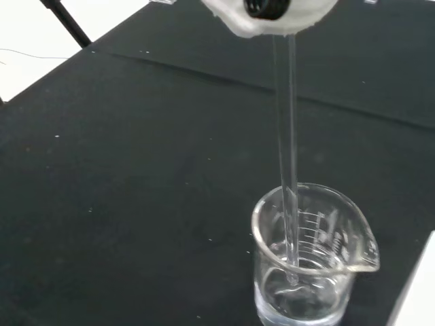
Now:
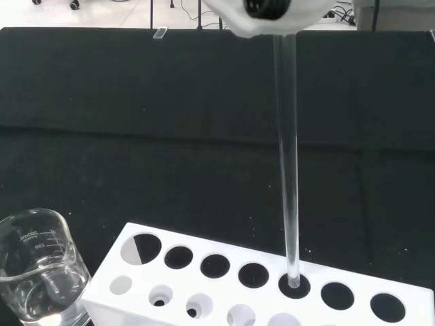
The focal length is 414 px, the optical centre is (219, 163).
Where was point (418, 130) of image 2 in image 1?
out of view
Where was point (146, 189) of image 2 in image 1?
[381, 180]
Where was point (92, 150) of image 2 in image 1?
[308, 120]
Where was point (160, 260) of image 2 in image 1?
out of view
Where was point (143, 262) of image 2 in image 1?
out of view
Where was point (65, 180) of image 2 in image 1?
[281, 148]
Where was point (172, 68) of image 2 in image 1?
[394, 41]
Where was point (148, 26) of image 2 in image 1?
out of view
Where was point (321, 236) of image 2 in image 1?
out of view
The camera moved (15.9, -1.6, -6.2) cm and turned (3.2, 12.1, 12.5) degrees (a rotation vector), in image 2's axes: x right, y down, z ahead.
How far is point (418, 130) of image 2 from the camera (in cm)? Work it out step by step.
In image 1: out of view, so can't triangulate
Depth ≈ 54.9 cm
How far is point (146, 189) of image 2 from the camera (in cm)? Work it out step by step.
In image 1: (381, 180)
Lens distortion: small
Corrected for the turn = (381, 180) rotated by (-3.2, -12.1, -12.5) degrees = (290, 177)
Shift in x = 290 − 146 = 144 px
Pixels from centre = 290 − 219 = 71 px
Depth = (focal length × move right − pixels from centre × move ahead) ÷ shift = (414 × 15.9 − 71 × (-6.2)) ÷ 144 = (6582.6 − (-440.2)) ÷ 144 = 7022.8 ÷ 144 = 48.8 cm
